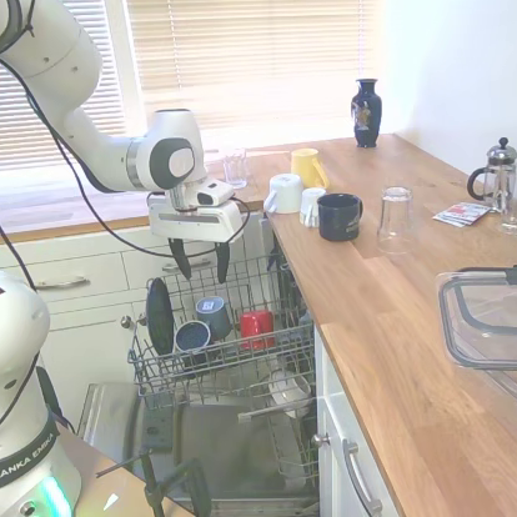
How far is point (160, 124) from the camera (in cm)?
85.1
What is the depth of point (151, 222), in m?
0.997
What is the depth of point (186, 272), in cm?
102.7
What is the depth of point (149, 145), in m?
0.805
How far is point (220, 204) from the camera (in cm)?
91.7
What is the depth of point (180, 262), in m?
1.017
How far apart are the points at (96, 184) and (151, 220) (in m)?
0.166
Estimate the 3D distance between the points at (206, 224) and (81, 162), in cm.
24.6
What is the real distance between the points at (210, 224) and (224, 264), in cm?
9.5
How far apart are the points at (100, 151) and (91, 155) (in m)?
0.016
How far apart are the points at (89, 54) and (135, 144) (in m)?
0.199
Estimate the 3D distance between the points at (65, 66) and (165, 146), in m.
0.220
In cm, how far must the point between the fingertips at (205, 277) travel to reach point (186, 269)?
4.4
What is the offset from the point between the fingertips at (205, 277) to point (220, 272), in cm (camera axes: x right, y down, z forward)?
3.7, -1.5, -3.6
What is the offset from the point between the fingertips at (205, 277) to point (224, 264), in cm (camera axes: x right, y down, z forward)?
4.4, -3.2, -3.6
